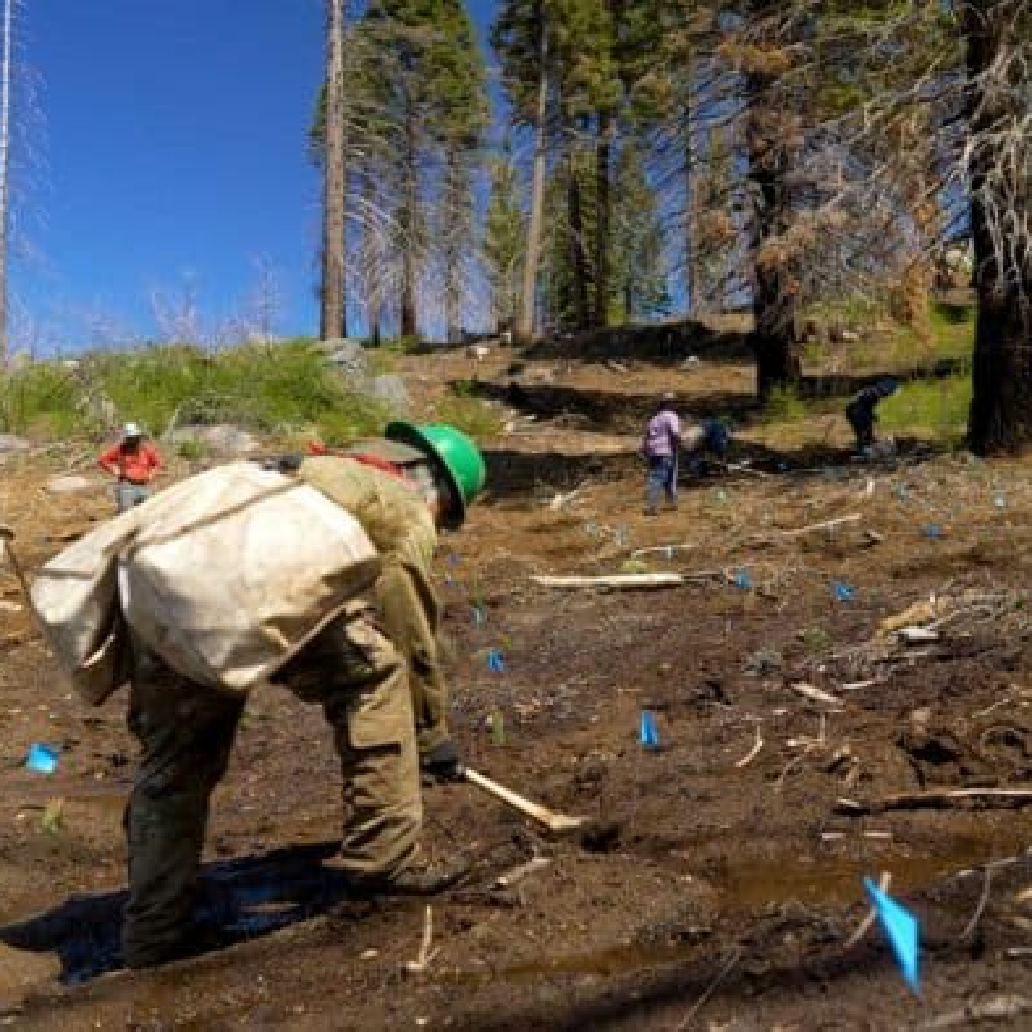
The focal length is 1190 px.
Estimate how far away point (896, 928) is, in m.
1.974
